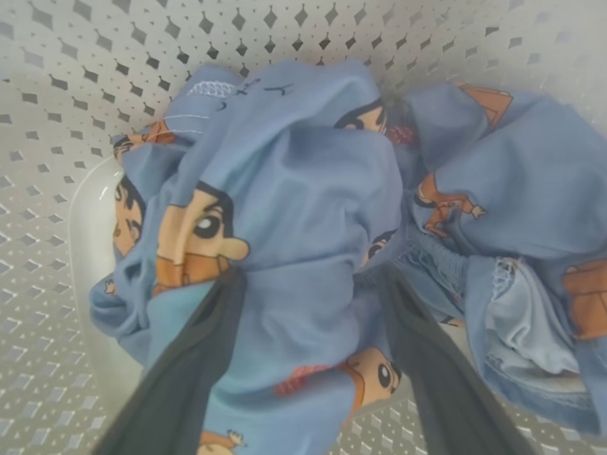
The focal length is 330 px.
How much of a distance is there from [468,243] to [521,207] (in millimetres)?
27

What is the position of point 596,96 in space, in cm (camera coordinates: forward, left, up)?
(14.2, -13.3, 6.0)

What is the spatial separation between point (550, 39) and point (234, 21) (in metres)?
0.136

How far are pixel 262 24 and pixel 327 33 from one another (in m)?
0.029

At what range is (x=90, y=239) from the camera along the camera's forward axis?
0.175m

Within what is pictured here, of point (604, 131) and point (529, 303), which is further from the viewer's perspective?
point (604, 131)

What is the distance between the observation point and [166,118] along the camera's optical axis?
165mm

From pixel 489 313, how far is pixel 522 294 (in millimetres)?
16

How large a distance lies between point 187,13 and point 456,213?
138 mm

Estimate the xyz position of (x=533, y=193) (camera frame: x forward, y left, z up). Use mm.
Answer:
(133, -95, 14)

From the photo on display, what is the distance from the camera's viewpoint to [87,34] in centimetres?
11.9

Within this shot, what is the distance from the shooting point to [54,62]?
0.123 meters

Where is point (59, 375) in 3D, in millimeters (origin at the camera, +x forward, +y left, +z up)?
(144, 105, -64)

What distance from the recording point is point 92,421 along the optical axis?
0.492 feet

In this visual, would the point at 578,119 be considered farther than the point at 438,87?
No

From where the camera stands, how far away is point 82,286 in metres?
0.166

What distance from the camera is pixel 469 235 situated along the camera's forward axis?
0.149 metres

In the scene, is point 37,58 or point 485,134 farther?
point 485,134

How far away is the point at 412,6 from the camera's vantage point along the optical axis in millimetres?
138

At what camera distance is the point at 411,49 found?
0.527 feet

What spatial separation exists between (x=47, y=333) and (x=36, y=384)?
0.81 inches
